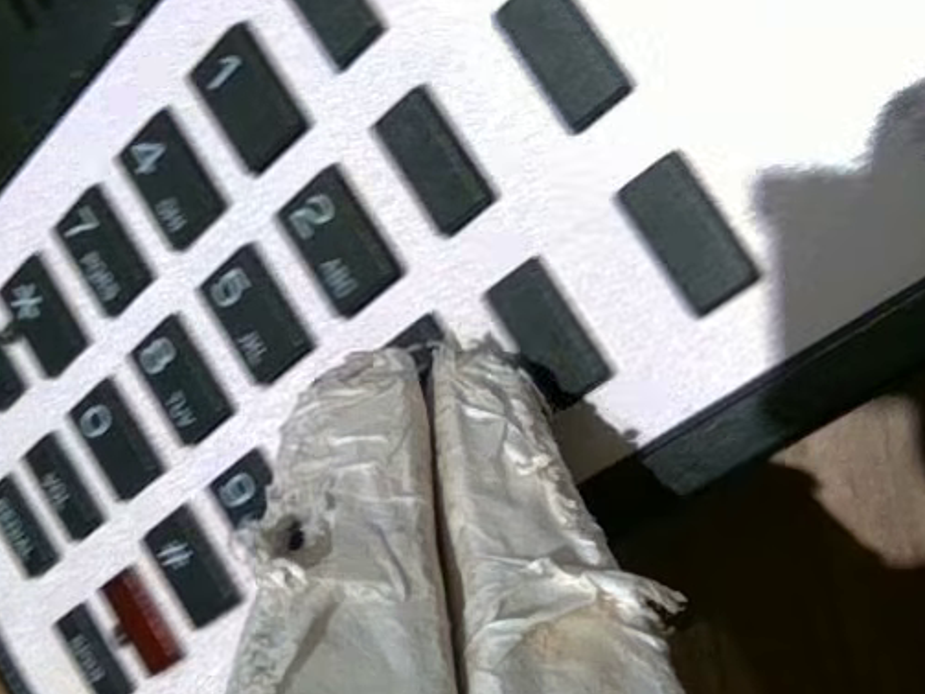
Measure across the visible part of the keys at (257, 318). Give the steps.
Real size ≈ 1.5 cm
Endpoints: (223, 264), (288, 368)
Size in the image = √((288 − 223)² + (368 − 264)²) = 123 px
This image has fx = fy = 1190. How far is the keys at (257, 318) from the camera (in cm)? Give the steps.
Distance from the camera = focal length × real size ÷ size in the image = 1190 × 1.5 ÷ 123 = 14.5 cm
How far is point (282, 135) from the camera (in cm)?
13.2
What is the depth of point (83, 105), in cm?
14.9
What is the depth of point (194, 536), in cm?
15.6
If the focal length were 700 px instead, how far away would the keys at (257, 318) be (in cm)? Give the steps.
Distance from the camera = focal length × real size ÷ size in the image = 700 × 1.5 ÷ 123 = 8.5 cm
